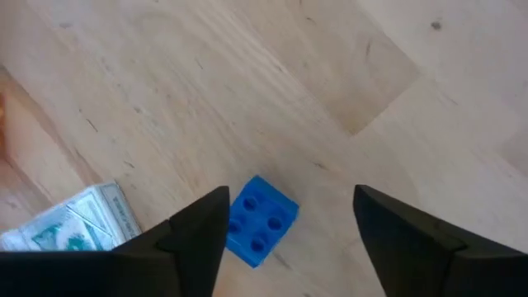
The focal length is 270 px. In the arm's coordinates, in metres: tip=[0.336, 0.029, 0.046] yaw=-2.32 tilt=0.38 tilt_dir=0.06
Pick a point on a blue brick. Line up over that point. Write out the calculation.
Blue brick: at (260, 219)
Where the gripper would land: (304, 175)
Error right in the image ≈ -0.018 m
Error up in the image ≈ -0.018 m
Image right, in the arm's axes = (cos(yaw), sin(yaw)) = (cos(-2.32), sin(-2.32)) = (-0.681, -0.732)
Image up, in the arm's axes = (-sin(yaw), cos(yaw)) = (0.732, -0.681)
Move = error right * image right + error up * image up = -0.018 * (-0.681, -0.732) + (-0.018) * (0.732, -0.681) = (-0.001, 0.025) m
New position = tip + move = (0.336, 0.029) + (-0.001, 0.025) = (0.335, 0.054) m
Distance to move = sqrt((-0.001)^2 + 0.025^2) = 0.025 m
Lined up already (within 0.02 m)? 0.025 >= 0.02, so no
